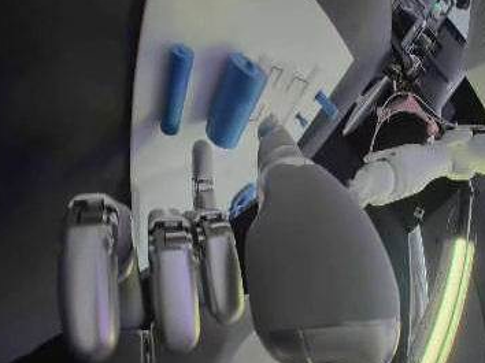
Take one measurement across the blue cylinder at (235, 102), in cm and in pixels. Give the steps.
Actual span ≈ 3.2 cm
Endpoints: (215, 93), (252, 111)
Apparent span = √((252 - 215)² + (111 - 93)²) = 41 px
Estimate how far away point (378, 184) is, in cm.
37.8
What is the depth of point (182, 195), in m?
0.219
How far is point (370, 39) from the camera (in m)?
0.290
